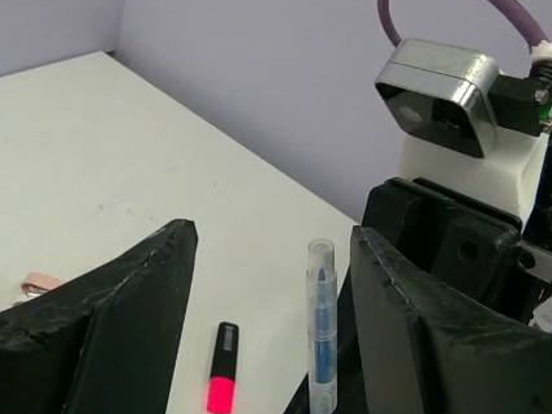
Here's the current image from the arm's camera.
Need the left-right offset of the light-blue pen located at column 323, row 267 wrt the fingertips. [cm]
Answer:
1.6 right
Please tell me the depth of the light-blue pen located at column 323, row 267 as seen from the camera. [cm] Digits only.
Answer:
16.0
